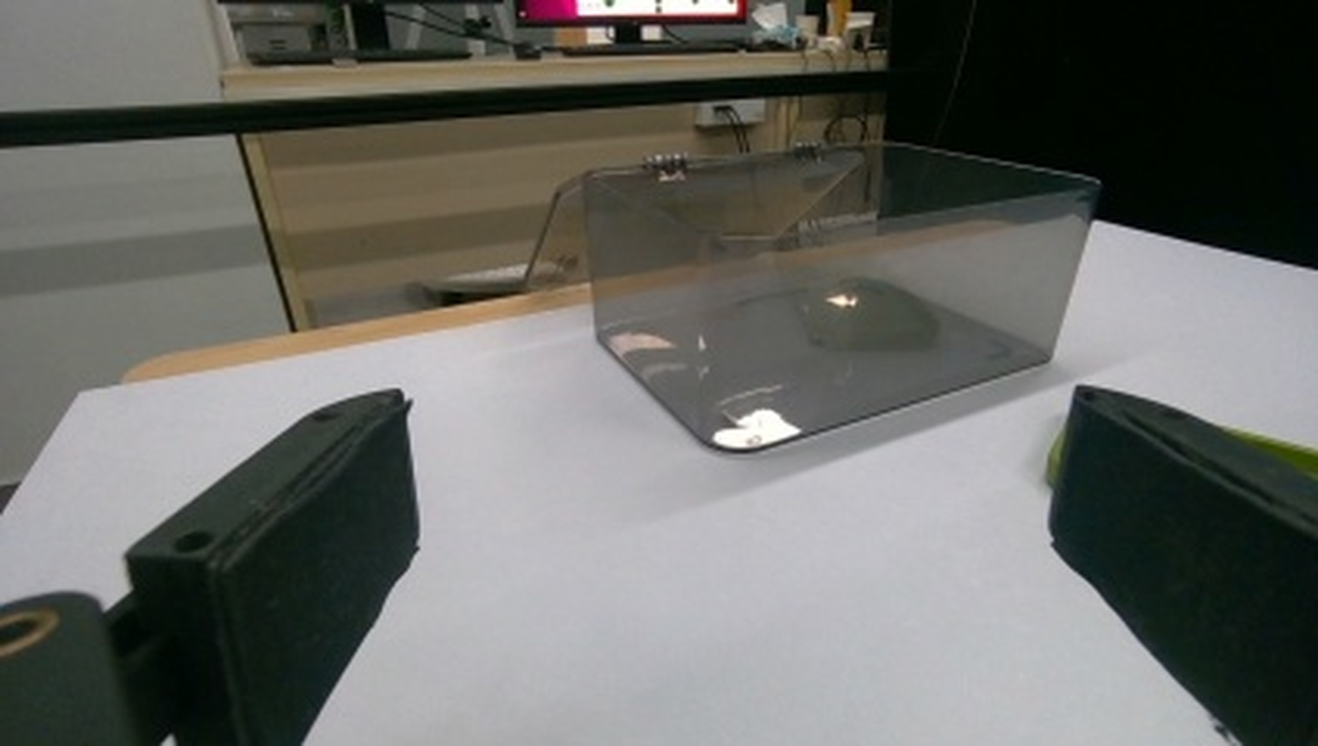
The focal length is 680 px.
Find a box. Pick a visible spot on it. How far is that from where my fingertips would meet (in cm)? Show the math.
Where the fingertips would meet: pixel (718, 417), depth ≈ 11.4 cm
Box: pixel (831, 284), depth ≈ 27.9 cm
Forward = object depth - fingertip depth = 27.9 - 11.4 = 16.5 cm
Right of the fingertips ≈ 6.1 cm
Down from the fingertips ≈ -4.4 cm
Distance = √(forward² + right² + down²) = √(16.5² + 6.1² + (-4.4)²) = 18.1 cm
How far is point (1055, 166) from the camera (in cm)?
145.8
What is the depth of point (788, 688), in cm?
19.4
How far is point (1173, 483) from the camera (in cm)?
7.3
